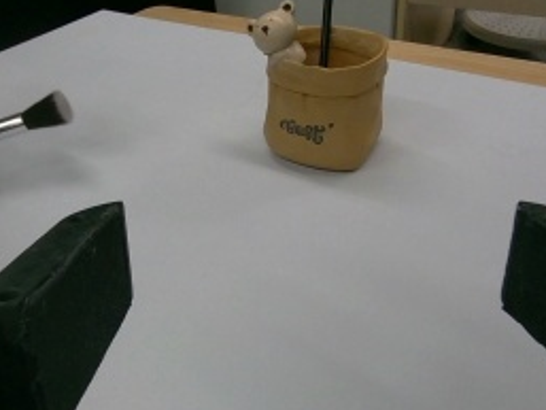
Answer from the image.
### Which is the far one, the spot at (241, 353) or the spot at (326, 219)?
the spot at (326, 219)

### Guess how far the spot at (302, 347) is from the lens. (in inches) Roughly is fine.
9 inches

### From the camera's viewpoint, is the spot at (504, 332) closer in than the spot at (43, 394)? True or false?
false

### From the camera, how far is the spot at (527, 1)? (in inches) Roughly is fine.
50 inches

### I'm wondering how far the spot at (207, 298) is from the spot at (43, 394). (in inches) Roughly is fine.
7 inches

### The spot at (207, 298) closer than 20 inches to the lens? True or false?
true

